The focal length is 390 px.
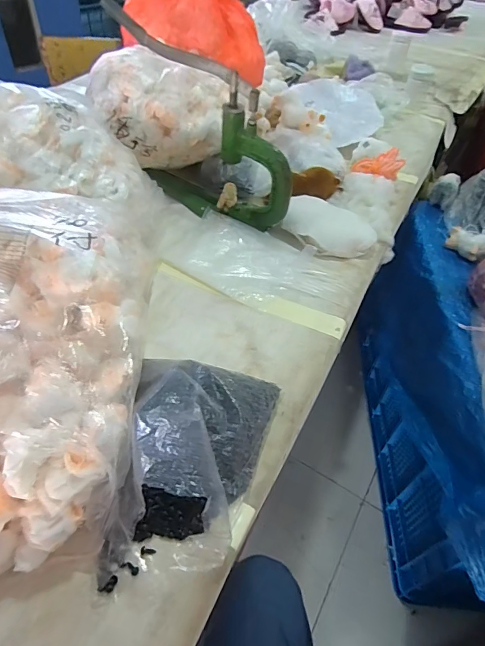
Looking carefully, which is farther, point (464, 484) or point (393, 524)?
point (393, 524)

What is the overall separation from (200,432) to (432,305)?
790 mm

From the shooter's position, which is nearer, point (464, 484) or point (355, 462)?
point (464, 484)

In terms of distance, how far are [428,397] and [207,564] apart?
691 mm

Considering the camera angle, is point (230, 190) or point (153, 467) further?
point (230, 190)

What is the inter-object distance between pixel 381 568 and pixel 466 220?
0.958 meters

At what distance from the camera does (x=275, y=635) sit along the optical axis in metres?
0.400

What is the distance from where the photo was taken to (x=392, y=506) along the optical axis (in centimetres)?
106.3

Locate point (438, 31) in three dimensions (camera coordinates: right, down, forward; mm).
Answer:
(945, -1402, 1898)

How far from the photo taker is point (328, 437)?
4.018 feet

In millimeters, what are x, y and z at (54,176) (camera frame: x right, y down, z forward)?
(-291, -227, 611)

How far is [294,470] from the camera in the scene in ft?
3.766

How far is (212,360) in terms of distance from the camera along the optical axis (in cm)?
56.5

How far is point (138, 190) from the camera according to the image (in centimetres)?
66.9

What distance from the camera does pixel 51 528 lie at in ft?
1.105

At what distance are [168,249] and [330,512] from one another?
0.838 meters

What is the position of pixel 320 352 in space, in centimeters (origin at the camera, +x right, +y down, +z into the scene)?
(11.1, 4.1, 56.0)

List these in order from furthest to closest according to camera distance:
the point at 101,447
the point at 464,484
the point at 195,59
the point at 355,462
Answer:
1. the point at 355,462
2. the point at 464,484
3. the point at 195,59
4. the point at 101,447

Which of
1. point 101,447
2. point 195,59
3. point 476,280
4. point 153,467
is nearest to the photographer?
point 153,467

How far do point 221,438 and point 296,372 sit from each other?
165mm

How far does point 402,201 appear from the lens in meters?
0.856

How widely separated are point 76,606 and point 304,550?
2.696ft

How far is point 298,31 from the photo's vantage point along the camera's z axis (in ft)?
4.870
